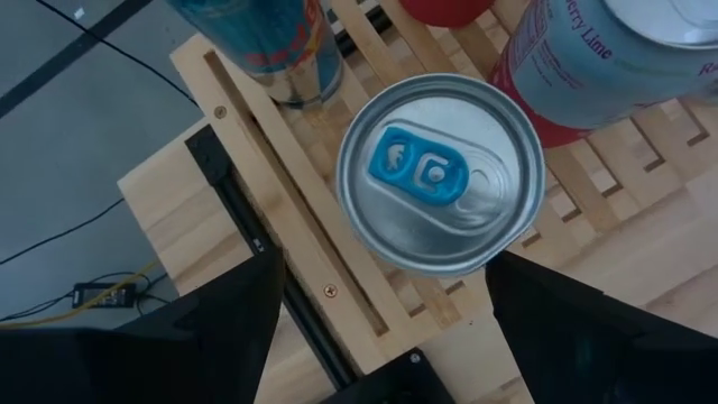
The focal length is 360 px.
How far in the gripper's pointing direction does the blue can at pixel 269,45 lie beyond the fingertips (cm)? 6.5
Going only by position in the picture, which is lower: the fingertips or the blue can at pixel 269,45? the fingertips
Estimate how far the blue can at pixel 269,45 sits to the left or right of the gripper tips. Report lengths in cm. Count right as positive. -4.8
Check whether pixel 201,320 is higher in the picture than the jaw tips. no
